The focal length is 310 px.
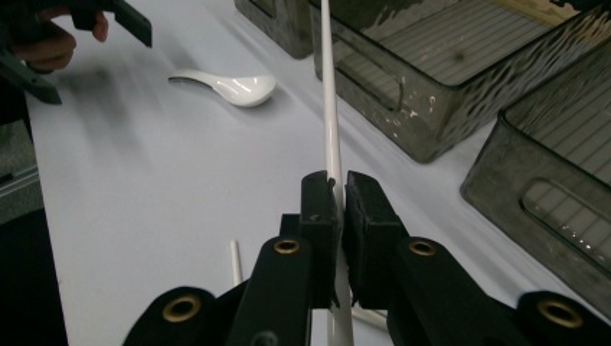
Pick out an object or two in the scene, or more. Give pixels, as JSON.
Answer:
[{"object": "white chopstick", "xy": [330, 108]}]

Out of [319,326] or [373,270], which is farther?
[319,326]

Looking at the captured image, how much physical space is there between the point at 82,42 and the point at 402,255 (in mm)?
490

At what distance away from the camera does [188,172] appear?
26.3 centimetres

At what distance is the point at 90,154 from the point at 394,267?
31.0 centimetres

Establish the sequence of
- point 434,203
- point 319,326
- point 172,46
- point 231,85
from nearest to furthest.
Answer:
1. point 319,326
2. point 434,203
3. point 231,85
4. point 172,46

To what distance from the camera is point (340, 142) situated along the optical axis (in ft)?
0.87

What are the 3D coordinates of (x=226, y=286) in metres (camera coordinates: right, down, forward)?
(-0.051, 0.074, 0.204)

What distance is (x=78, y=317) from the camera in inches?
7.95

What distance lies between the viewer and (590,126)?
249 mm

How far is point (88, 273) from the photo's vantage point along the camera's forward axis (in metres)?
0.22

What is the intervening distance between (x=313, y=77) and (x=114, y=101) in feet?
0.69

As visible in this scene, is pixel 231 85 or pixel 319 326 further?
pixel 231 85

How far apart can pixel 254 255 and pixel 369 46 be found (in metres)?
0.17

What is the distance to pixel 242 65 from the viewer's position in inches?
13.39

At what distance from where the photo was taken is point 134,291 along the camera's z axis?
20.8 cm

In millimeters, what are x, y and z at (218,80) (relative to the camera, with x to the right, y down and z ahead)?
(-86, -92, 311)

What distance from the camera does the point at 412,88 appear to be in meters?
0.20
